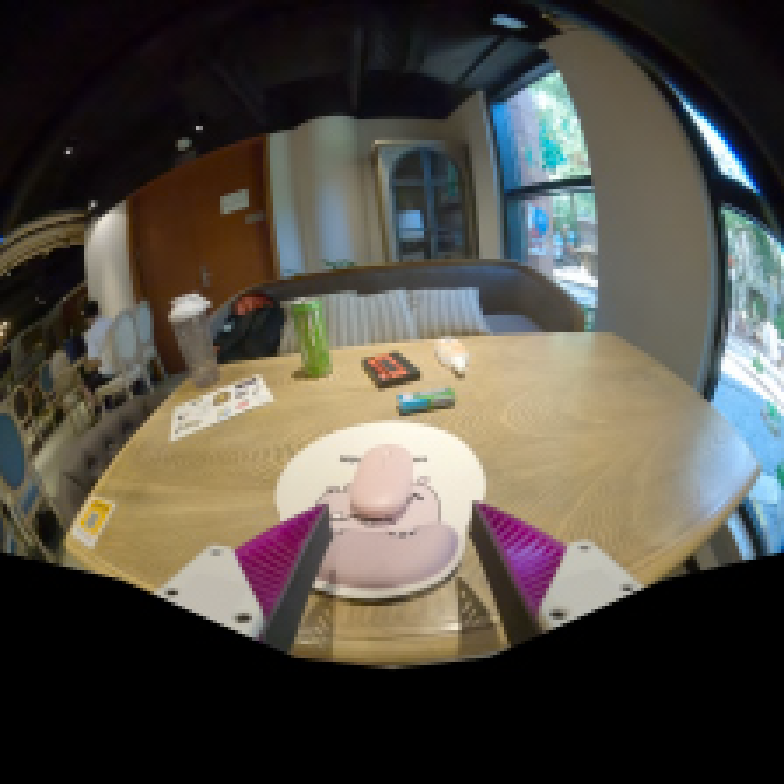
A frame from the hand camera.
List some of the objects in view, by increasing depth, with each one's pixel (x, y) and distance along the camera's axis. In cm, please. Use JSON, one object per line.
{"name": "pink wrist rest", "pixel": [351, 558], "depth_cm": 22.9}
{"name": "pink computer mouse", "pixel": [383, 481], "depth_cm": 30.1}
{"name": "white round mouse pad", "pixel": [442, 463], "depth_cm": 33.3}
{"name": "green and blue packet", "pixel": [421, 400], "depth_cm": 43.6}
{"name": "white bottle", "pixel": [187, 316], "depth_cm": 52.3}
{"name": "green can", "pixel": [309, 323], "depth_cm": 53.5}
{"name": "black and red box", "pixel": [386, 369], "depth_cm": 55.0}
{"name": "white sticker sheet", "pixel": [250, 393], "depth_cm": 55.3}
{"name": "white bottle", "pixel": [449, 351], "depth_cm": 57.8}
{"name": "striped pillow", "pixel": [449, 313], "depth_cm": 132.1}
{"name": "black backpack", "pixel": [257, 334], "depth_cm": 135.0}
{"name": "striped pillow", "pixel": [341, 313], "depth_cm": 135.8}
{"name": "striped pillow", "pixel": [386, 313], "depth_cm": 136.9}

